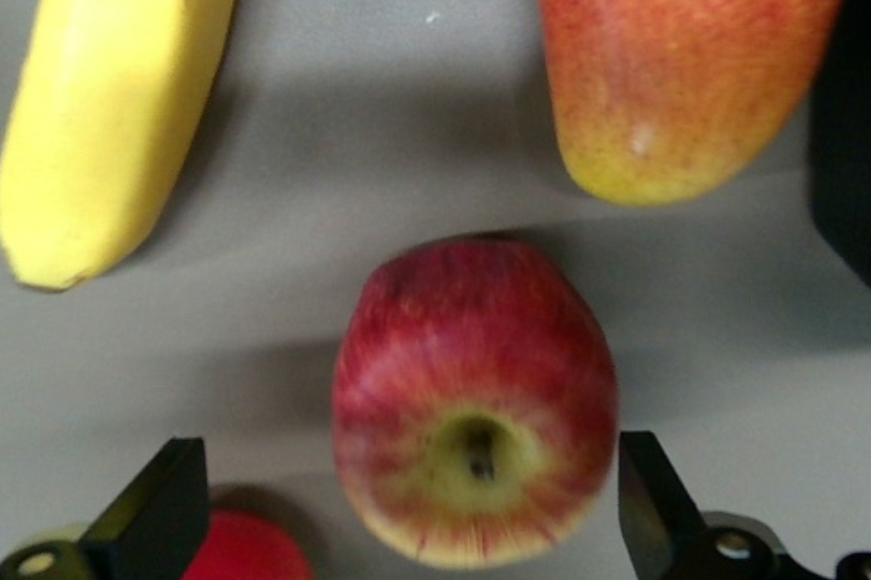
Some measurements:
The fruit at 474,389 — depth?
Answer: Its depth is about 13.8 centimetres.
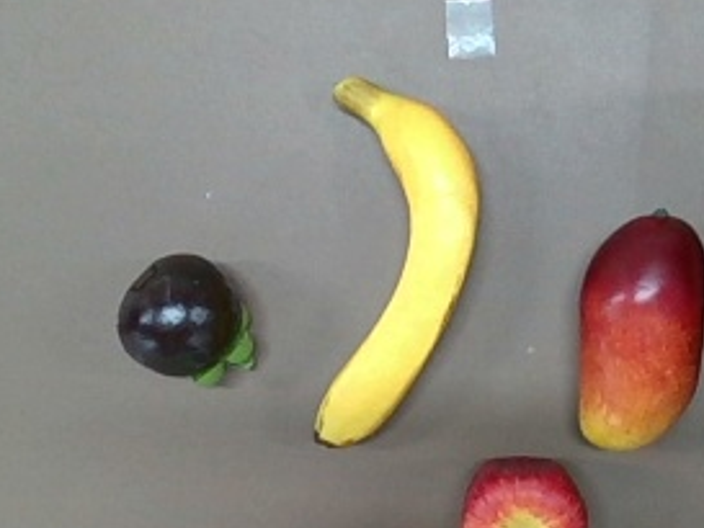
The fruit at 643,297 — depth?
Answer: Its depth is about 47.6 centimetres.
